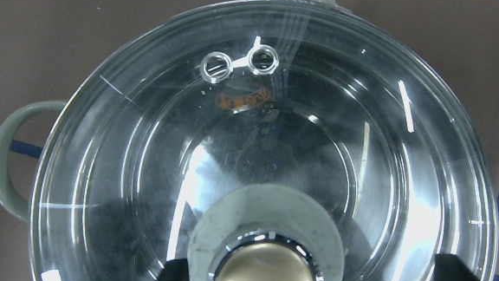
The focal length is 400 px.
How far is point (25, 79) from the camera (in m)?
0.335
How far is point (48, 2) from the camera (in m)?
0.332
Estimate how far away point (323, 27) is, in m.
0.199
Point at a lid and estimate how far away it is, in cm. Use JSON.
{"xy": [266, 57], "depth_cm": 20.9}
